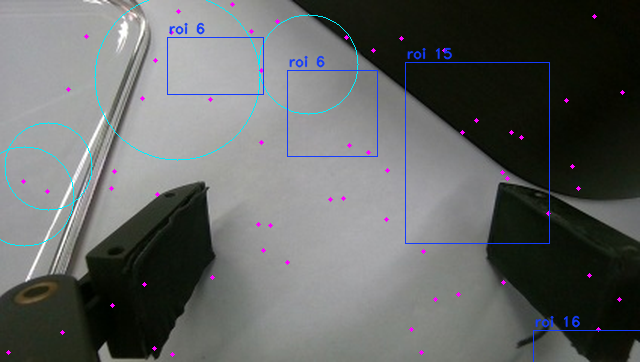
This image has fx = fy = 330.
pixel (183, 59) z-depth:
6 inches.
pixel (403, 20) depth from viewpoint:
4 inches.
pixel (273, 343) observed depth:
4 inches.
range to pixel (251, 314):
4 inches.
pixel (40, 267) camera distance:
4 inches.
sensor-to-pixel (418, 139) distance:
5 inches.
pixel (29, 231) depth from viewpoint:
4 inches.
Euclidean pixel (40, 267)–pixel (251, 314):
3 inches.
